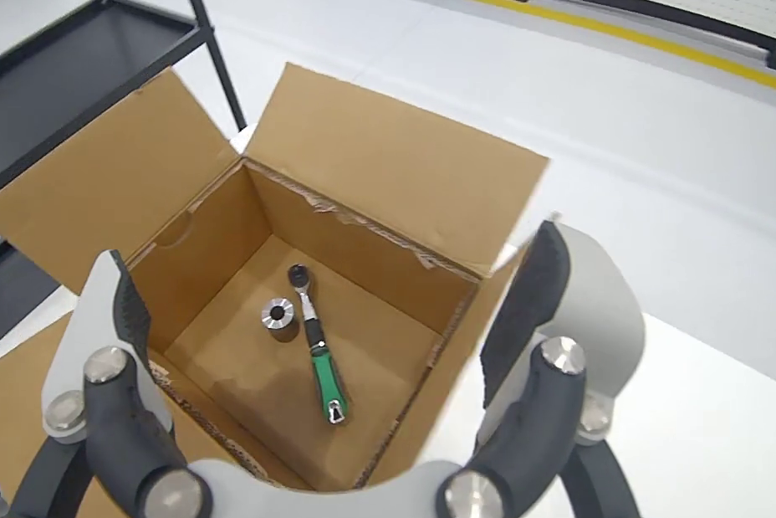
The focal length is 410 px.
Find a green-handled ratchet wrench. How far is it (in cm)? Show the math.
Position in the image: (317, 348)
Opposite edges: (292, 266), (340, 424)
Span in the image = √((340 − 292)² + (424 − 266)²) = 165 px
Real span ≈ 18.6 cm
Depth = focal length × real span ÷ span in the image = 410 × 18.6 ÷ 165 = 46.2 cm
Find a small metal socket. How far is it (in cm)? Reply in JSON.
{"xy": [279, 313], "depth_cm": 46.9}
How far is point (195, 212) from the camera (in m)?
0.453
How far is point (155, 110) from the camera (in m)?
0.412
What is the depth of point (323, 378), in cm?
43.7
